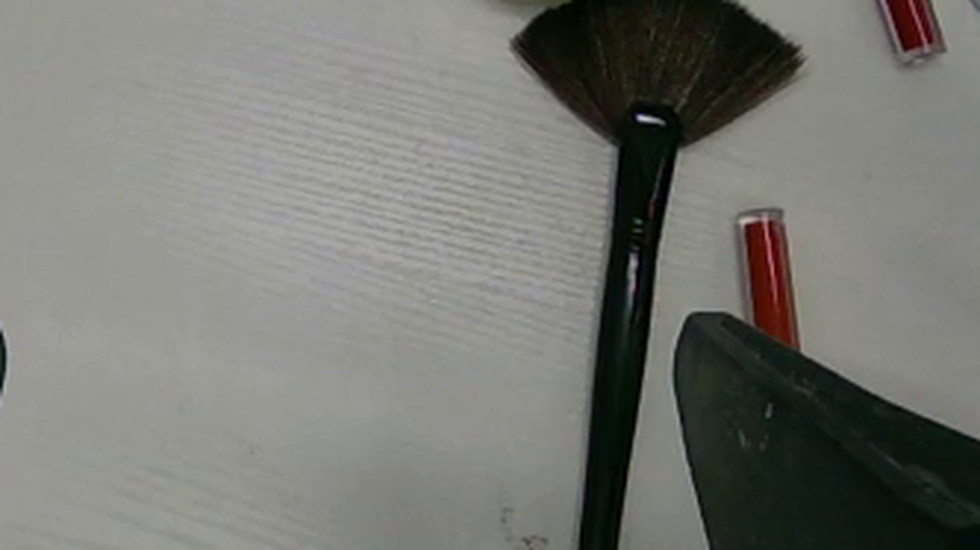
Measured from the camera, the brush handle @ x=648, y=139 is 33 cm away.
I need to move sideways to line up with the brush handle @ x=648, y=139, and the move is 8 cm right.
